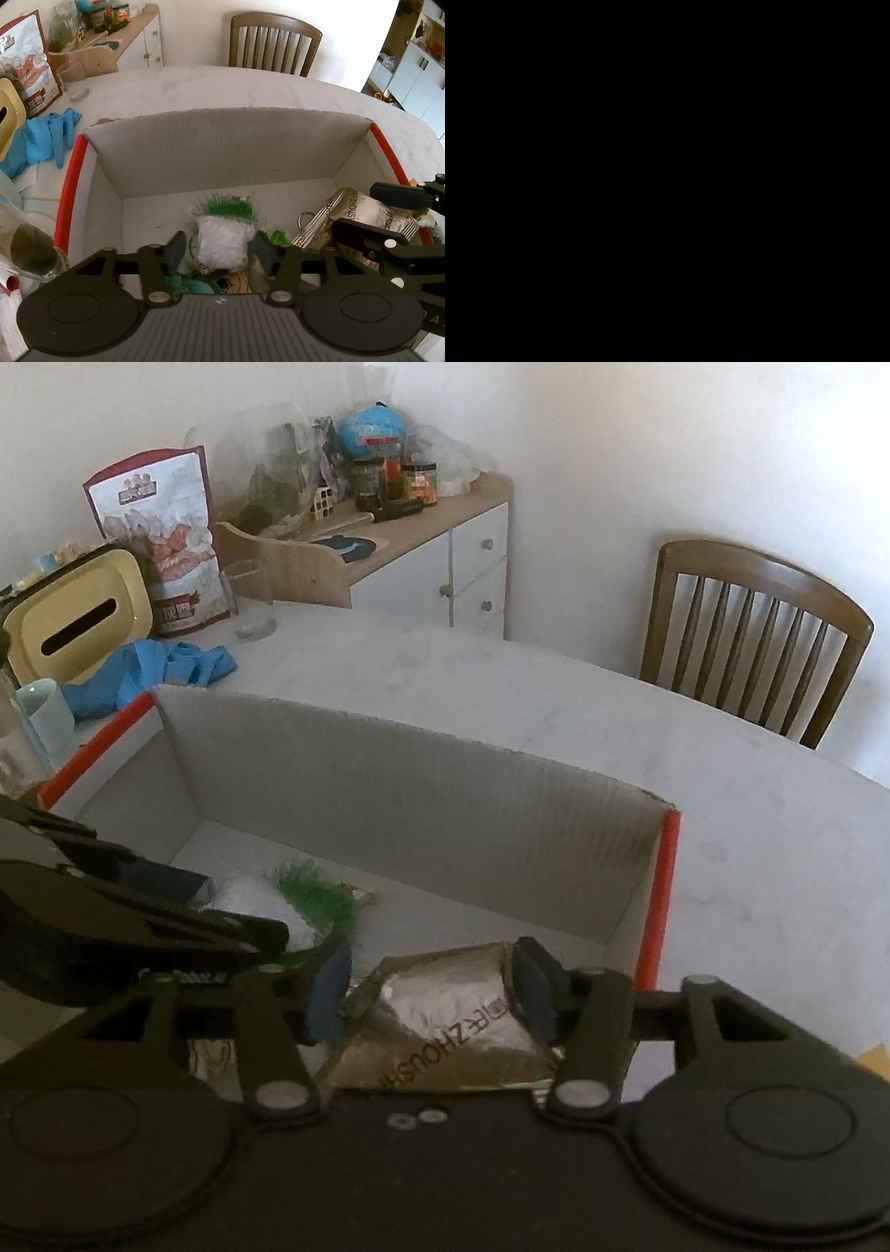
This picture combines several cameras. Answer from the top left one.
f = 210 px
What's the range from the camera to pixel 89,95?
11.0 inches.
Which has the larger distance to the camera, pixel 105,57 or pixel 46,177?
Pixel 105,57.
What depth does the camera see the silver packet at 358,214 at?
5.8 inches.
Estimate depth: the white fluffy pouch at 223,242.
5.7 inches.
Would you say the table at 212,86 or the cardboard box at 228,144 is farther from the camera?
The table.
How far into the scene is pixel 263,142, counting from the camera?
6.6 inches.
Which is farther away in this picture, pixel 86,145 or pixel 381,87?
Pixel 381,87.
